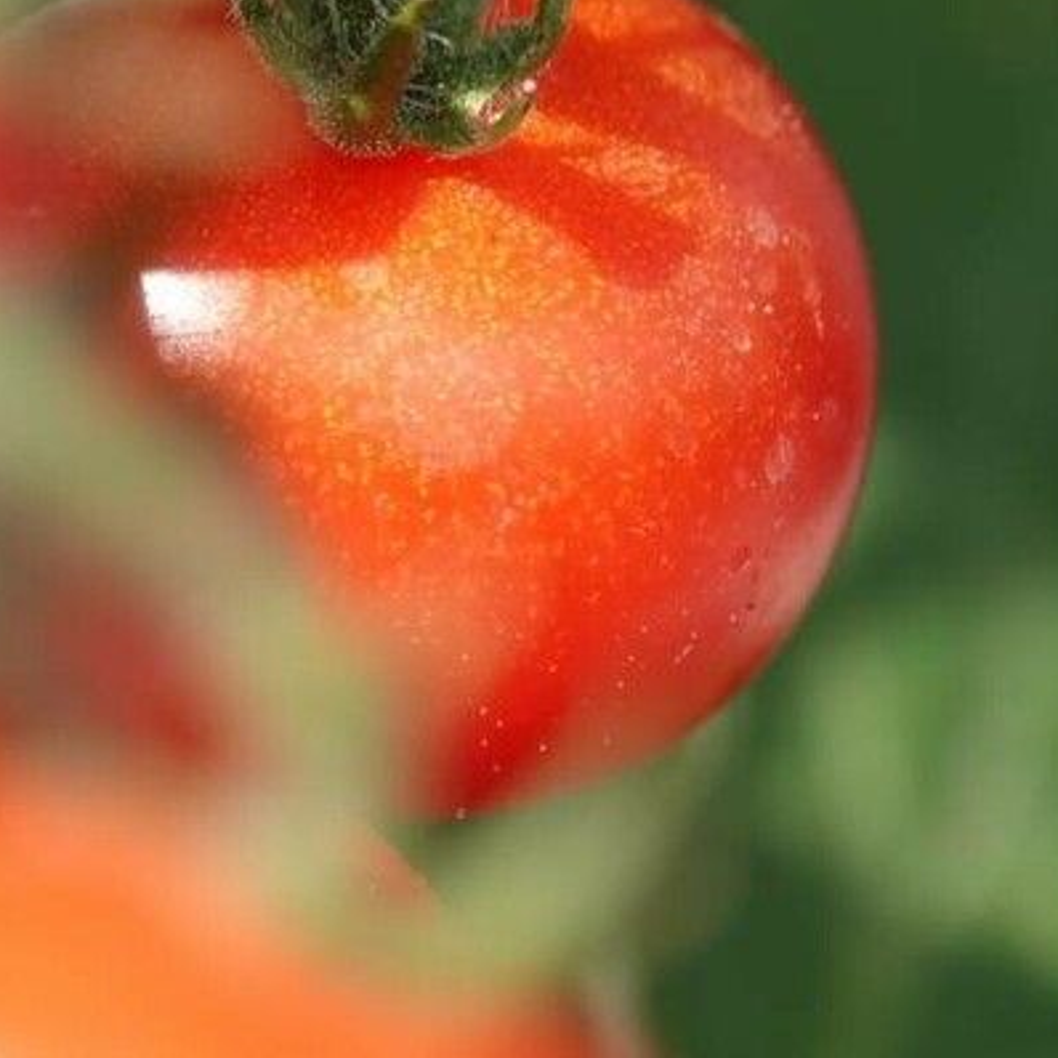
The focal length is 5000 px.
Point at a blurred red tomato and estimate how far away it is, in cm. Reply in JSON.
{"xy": [479, 344], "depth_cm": 16.5}
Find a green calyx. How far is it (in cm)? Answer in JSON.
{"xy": [421, 6], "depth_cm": 15.7}
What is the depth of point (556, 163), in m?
0.17
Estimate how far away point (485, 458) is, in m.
0.16
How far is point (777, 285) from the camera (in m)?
0.17
